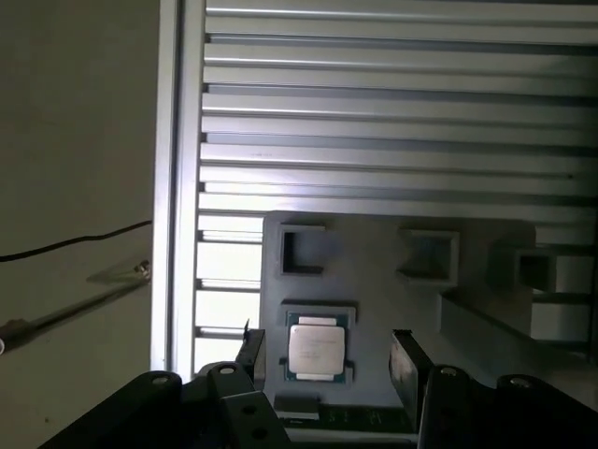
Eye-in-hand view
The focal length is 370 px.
From the lens, pixel (345, 30) is about 0.29 m away.
Depth comparison of pixel (553, 70) and pixel (49, 118): the farther is pixel (49, 118).
Seen from the camera, of pixel (384, 283) and pixel (92, 214) the further one is pixel (92, 214).
The range from the camera to pixel (197, 333) is 0.31 m.
The camera depth at pixel (76, 383) is 1.18 m.
